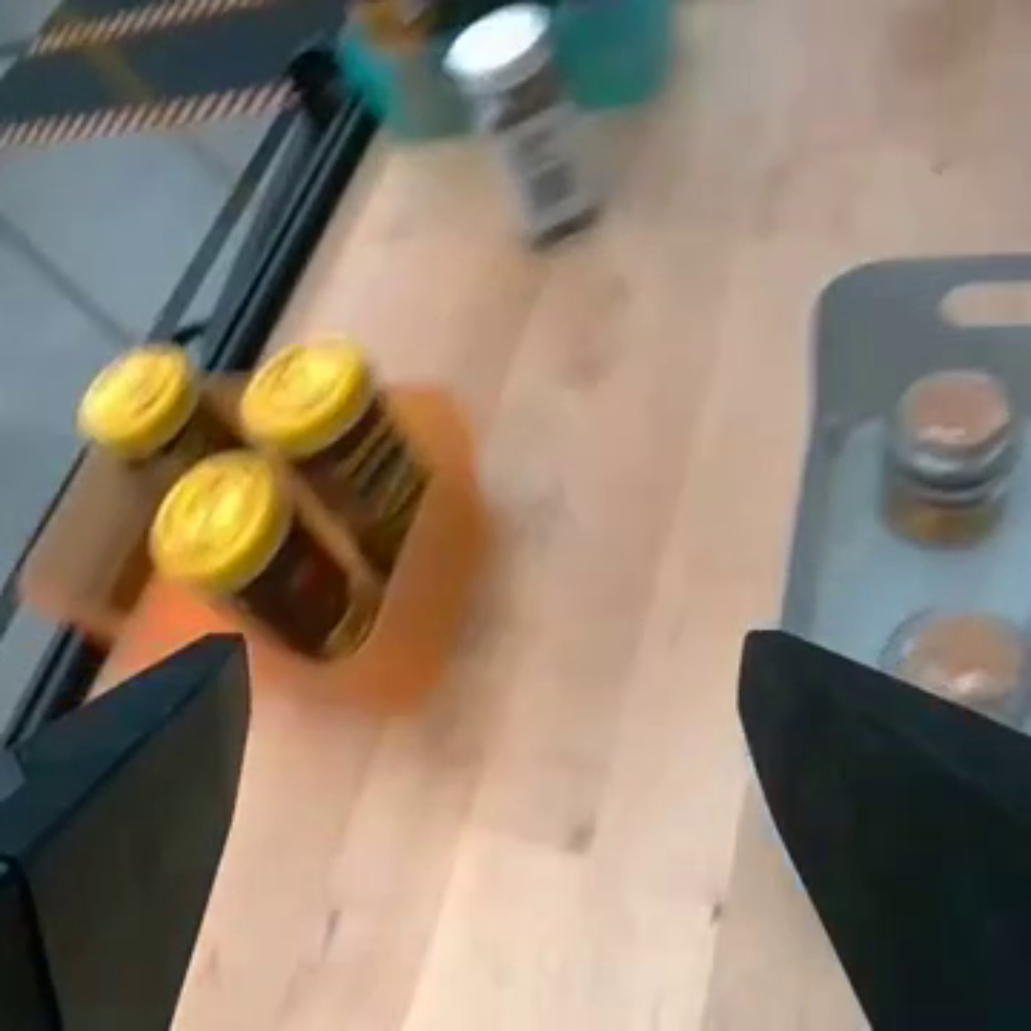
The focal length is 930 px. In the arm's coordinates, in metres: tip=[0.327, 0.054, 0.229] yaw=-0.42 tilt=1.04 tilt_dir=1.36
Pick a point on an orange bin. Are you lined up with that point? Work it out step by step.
Orange bin: at (339, 559)
Going straight down, the gripper lands at: (694, 1024)
Offset right in the image ≈ -0.098 m
Offset up in the image ≈ 0.159 m
Image right, in the arm's axes = (cos(yaw), sin(yaw)) = (cos(-0.42), sin(-0.42)) = (0.913, -0.408)
Image up, in the arm's axes = (-sin(yaw), cos(yaw)) = (0.408, 0.913)
Move = offset right × image right + offset up × image up = -0.098 × (0.913, -0.408) + 0.159 × (0.408, 0.913) = (-0.025, 0.185) m
New position = tip + move = (0.327, 0.054) + (-0.025, 0.185) = (0.302, 0.239) m
Length of the move = √((-0.025)² + 0.185²) = 0.187 m
Lined up (within 0.02 m)? 0.187 ≥ 0.02, so no
